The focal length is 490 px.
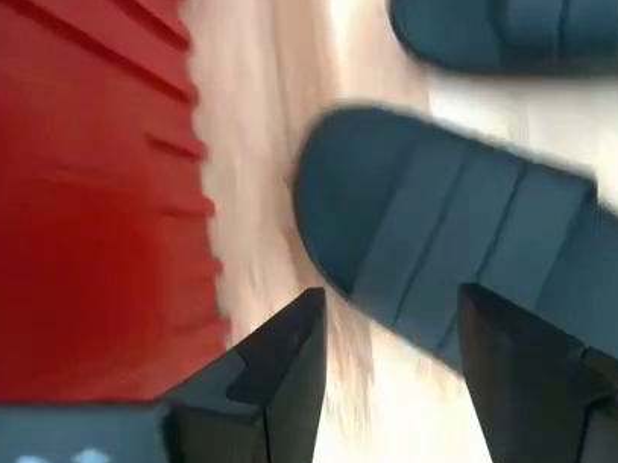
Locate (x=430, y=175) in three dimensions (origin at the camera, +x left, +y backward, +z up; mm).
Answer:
(-48, -190, 22)

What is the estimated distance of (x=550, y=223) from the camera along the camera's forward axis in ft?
0.56

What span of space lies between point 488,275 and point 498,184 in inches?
1.35

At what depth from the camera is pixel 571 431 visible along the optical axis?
2.33 inches

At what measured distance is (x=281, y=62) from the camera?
269mm

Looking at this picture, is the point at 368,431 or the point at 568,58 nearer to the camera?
the point at 568,58

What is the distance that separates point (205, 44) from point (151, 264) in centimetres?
14.2

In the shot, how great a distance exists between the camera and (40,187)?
0.16m

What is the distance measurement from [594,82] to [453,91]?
65 mm

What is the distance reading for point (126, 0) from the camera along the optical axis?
22.8 centimetres

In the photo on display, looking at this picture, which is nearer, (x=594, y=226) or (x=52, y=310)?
(x=52, y=310)

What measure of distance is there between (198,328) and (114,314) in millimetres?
64

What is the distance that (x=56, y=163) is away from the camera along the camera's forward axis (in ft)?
0.55

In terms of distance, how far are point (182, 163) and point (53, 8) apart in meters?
0.10

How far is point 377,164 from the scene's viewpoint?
22.4cm

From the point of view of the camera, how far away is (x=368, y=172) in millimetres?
225

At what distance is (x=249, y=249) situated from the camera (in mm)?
274

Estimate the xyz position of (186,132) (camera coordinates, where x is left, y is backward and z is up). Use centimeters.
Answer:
(6.5, -27.0, 5.3)

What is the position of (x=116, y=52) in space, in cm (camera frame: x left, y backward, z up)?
(8.0, -21.2, 7.5)

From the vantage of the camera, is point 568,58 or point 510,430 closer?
point 510,430

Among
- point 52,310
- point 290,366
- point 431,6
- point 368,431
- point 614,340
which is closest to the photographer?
point 290,366

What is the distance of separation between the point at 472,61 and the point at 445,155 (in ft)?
0.19

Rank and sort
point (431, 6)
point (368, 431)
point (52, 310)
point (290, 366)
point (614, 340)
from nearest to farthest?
point (290, 366)
point (52, 310)
point (614, 340)
point (431, 6)
point (368, 431)
